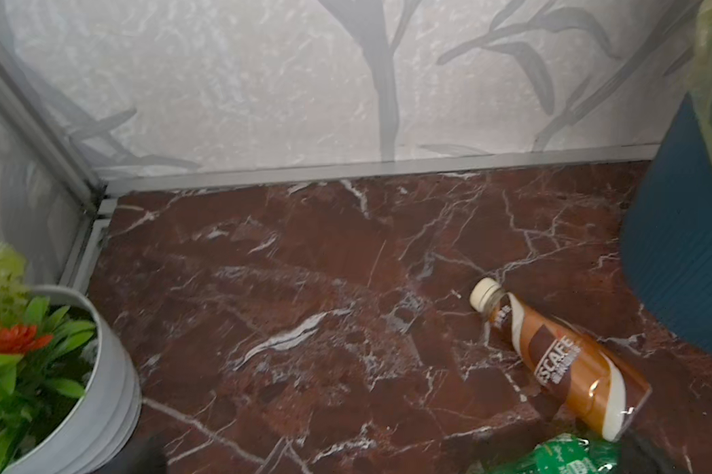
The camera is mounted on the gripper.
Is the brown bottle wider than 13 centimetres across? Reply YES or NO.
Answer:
NO.
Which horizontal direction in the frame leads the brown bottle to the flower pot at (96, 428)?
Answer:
left
